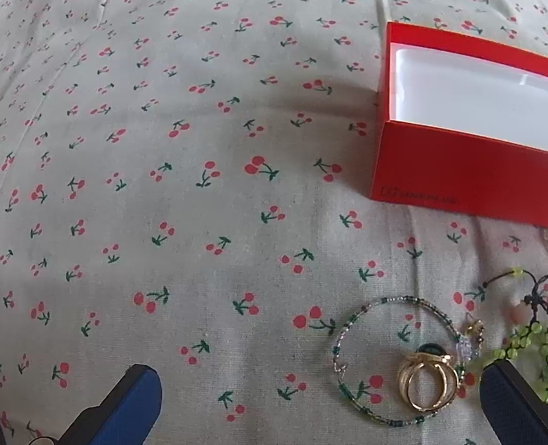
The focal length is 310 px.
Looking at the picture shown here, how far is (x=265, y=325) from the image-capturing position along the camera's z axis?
16.7 cm

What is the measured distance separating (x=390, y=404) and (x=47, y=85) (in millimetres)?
376

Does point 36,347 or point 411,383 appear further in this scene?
point 36,347

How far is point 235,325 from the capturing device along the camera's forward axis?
0.553 feet

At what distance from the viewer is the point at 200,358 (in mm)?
163

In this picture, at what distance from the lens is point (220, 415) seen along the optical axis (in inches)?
5.90

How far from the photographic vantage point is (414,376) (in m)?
0.148

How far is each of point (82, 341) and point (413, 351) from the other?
0.166 metres

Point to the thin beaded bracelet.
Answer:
[376,410]

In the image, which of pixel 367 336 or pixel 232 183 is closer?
pixel 367 336

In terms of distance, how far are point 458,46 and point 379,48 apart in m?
0.073

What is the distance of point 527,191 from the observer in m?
0.155

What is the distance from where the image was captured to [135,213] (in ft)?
0.667

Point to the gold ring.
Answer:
(427, 385)

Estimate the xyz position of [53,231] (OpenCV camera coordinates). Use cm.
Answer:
(-14.1, 0.3, 20.9)

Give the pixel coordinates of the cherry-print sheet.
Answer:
(200, 224)

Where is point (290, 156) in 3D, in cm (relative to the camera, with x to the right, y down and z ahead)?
(0.9, -3.7, 20.7)

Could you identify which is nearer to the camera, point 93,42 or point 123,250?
point 123,250

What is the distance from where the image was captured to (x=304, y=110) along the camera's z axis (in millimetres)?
225

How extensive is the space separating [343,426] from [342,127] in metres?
0.165
